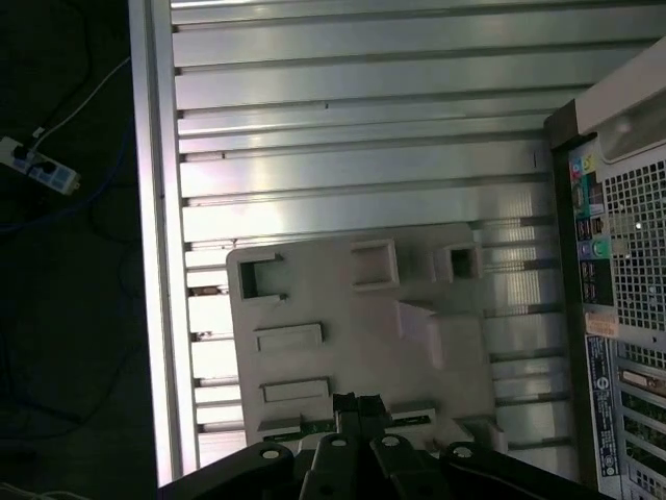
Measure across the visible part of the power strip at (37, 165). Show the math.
Physical size ≈ 7.1 cm
Edge pixels: (32, 177), (43, 155)
Size in the image = √((43 - 32)² + (177 - 155)²) = 25 px
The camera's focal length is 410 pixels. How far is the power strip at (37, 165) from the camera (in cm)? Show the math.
Depth = focal length · physical size / size in the image = 410 · 7.1 / 25 = 116.4 cm
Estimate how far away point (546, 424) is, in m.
0.36
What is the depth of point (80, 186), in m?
1.18
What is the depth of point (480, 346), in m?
0.22
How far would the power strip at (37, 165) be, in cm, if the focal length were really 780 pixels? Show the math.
Depth = focal length · physical size / size in the image = 780 · 7.1 / 25 = 221.5 cm
